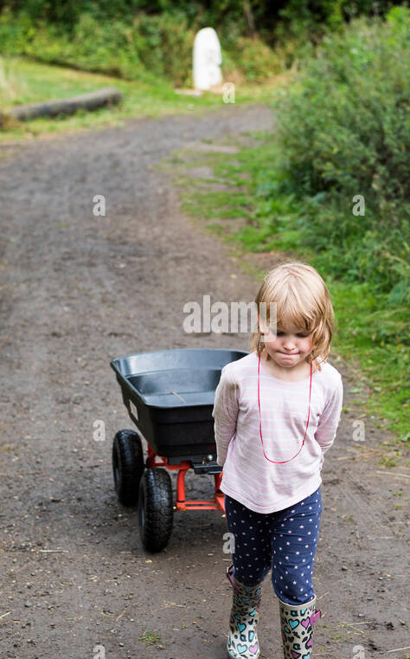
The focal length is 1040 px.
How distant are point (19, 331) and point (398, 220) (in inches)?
110

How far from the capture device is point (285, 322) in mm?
3091

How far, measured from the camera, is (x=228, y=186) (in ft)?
35.3

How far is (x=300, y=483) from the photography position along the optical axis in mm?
3229

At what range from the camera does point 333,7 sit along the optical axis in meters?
19.2

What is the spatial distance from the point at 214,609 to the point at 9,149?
31.0 ft

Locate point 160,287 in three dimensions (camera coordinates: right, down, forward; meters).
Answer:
(-0.34, -0.32, 7.94)

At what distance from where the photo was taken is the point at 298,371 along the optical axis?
10.7 feet

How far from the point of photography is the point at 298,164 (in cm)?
959

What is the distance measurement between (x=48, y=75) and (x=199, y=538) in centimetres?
1406

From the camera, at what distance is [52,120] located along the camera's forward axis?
46.2 feet

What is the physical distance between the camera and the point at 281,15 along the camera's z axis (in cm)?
1897

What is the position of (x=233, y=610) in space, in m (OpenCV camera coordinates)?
(0.10, 0.95, 3.50)

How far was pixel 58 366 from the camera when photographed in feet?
21.4

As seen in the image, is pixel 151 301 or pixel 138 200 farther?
pixel 138 200

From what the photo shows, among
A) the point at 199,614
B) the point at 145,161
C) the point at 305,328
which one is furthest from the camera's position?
the point at 145,161

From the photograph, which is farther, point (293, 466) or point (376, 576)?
point (376, 576)

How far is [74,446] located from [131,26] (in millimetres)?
14722

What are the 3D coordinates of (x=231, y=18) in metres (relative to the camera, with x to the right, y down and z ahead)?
(0.47, -5.54, 18.69)

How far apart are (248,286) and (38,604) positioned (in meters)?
4.23

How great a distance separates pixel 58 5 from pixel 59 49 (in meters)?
1.80

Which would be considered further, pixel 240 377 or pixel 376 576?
pixel 376 576

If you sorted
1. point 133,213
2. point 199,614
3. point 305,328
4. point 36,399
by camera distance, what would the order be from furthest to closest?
1. point 133,213
2. point 36,399
3. point 199,614
4. point 305,328
